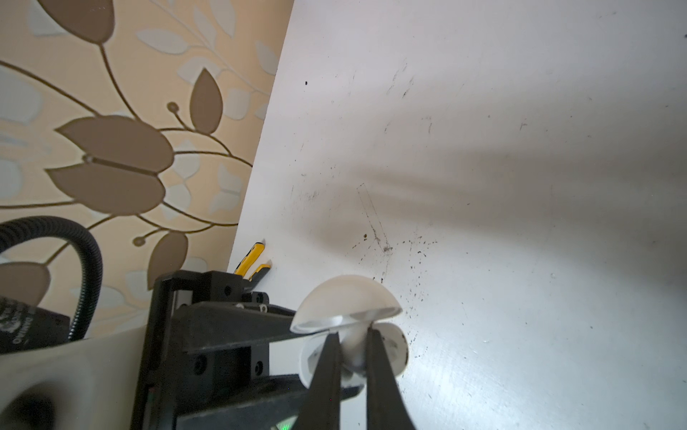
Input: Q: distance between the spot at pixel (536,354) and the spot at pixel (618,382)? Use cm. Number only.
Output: 4.0
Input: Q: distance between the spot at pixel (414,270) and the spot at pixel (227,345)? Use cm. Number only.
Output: 17.4
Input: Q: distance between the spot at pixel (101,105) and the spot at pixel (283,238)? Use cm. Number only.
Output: 33.5
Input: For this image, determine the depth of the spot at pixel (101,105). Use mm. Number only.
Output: 368
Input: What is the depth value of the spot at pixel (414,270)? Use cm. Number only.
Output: 23.9
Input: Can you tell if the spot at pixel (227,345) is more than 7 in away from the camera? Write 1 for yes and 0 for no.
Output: 0
